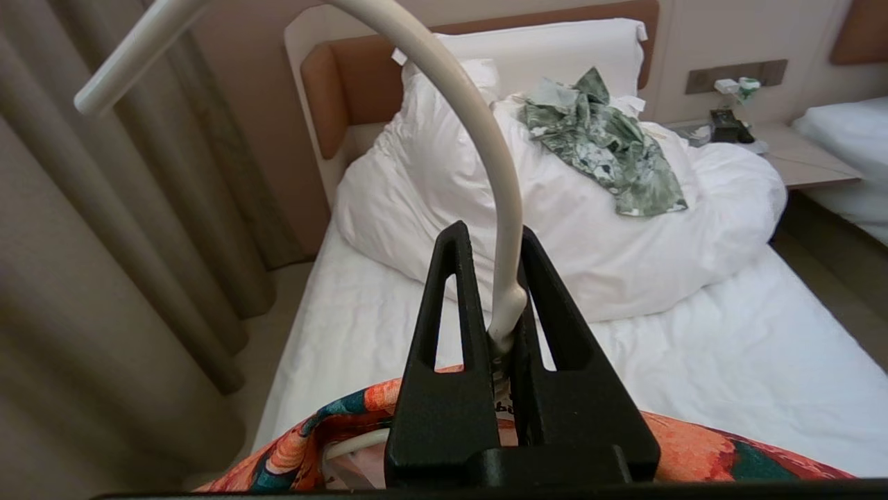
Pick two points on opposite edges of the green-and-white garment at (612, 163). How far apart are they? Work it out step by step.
True size ≈ 40.3 cm
Endpoints: (545, 83), (656, 215)
Apparent size = sqrt((656 - 545)^2 + (215 - 83)^2) = 172 px
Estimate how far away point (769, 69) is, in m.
1.711
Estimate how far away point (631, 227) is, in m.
0.951
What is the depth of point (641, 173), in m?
0.946
